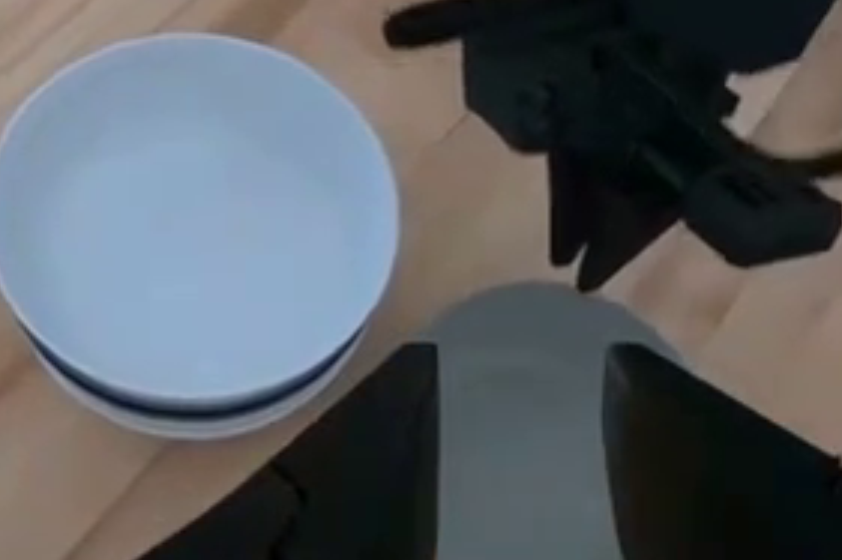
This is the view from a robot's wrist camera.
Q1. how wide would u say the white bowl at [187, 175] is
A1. 15.7 centimetres

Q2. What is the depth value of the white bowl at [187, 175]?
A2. 41.2 centimetres

